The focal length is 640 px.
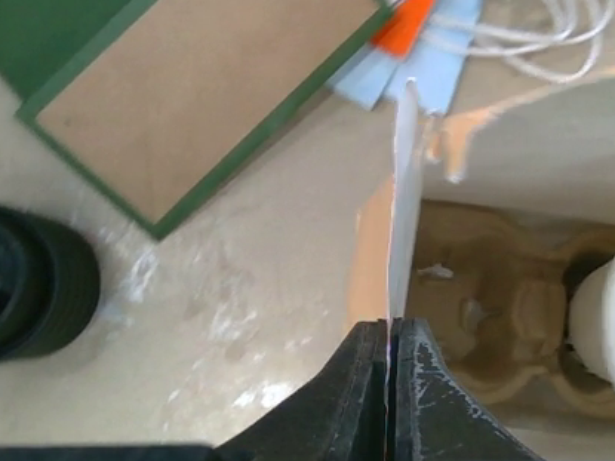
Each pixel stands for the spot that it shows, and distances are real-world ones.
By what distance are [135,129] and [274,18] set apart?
0.11m

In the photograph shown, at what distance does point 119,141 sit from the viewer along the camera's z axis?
40.4 centimetres

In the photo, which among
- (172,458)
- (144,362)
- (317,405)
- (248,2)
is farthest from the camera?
(144,362)

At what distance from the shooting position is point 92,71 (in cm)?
39.5

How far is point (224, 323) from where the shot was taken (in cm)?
41.2

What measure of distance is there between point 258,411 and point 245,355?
0.115 ft

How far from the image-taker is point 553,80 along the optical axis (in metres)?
0.41

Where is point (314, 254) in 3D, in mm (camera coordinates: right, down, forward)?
(6, 15, 412)

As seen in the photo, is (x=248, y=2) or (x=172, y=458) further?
(x=248, y=2)

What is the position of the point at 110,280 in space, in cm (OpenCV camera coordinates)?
(-11.9, 3.1, 42.3)

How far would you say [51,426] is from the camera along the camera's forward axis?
414 mm

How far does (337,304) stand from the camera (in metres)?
0.41

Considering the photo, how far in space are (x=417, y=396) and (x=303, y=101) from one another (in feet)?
1.06

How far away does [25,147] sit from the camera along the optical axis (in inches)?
17.40

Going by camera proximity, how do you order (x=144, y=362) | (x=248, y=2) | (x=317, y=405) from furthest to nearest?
(x=144, y=362) > (x=248, y=2) > (x=317, y=405)

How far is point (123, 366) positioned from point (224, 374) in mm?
61

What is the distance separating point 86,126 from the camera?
0.40 m

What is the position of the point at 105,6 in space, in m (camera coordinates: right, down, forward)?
(-0.123, -0.140, 0.425)

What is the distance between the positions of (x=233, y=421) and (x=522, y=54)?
305mm

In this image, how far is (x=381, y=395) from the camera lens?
0.10m

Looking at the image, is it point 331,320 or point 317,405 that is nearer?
point 317,405

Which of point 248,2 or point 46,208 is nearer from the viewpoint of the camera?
point 248,2

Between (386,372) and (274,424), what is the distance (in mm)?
29
